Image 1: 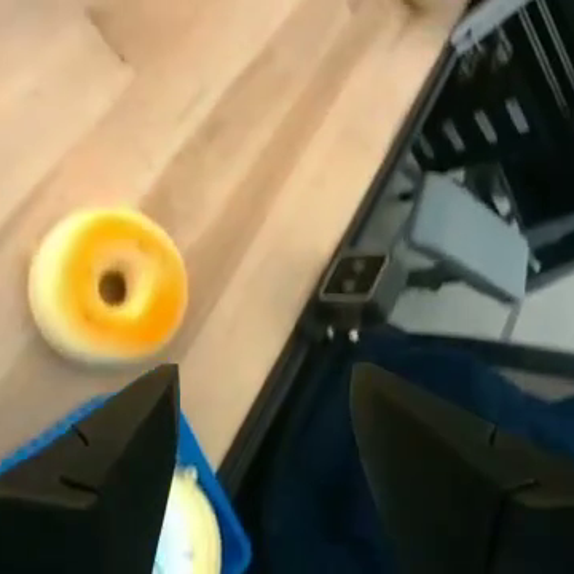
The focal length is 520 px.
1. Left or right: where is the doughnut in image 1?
left
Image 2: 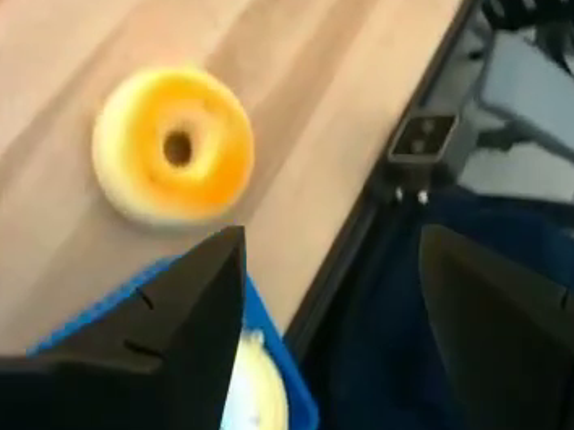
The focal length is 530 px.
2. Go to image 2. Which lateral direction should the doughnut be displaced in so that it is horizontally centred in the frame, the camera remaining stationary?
right
